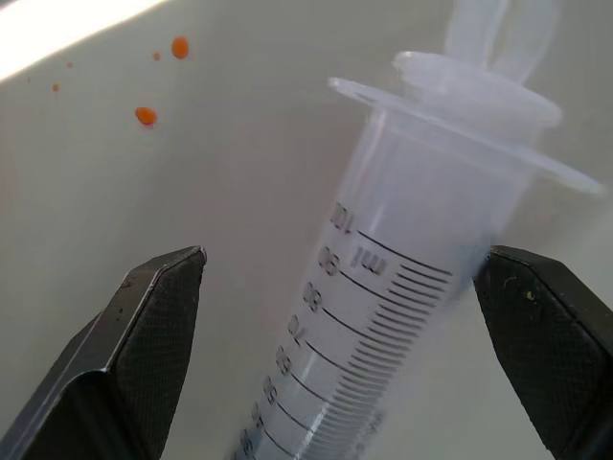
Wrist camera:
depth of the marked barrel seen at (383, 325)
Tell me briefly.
The depth is 8.6 cm.

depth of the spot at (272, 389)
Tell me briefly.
The depth is 10.1 cm.

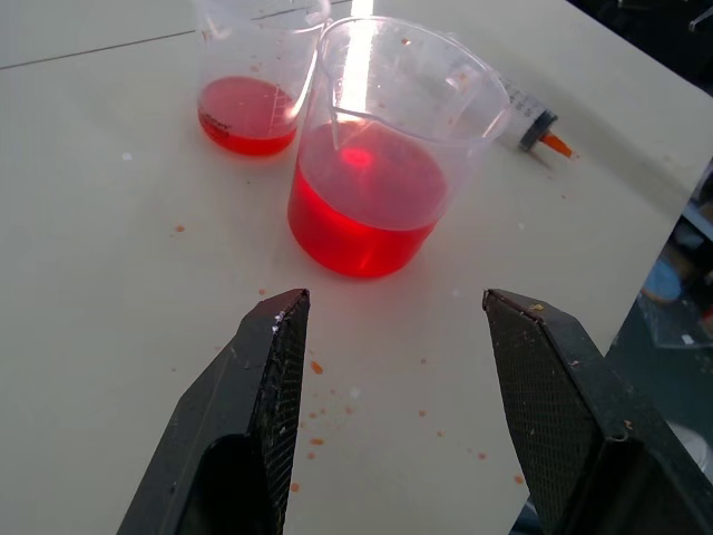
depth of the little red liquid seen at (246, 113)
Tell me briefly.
The depth is 26.1 cm.

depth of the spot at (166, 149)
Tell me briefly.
The depth is 26.9 cm.

